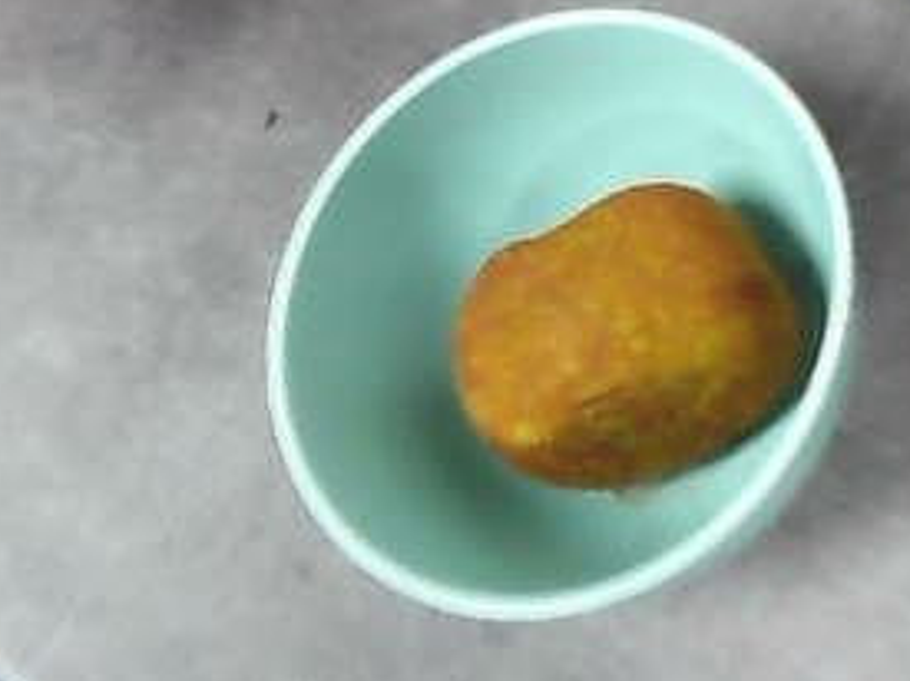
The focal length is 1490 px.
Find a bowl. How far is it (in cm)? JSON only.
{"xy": [564, 107], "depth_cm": 31.1}
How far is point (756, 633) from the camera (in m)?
0.306
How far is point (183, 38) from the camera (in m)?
0.406
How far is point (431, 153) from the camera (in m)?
0.312
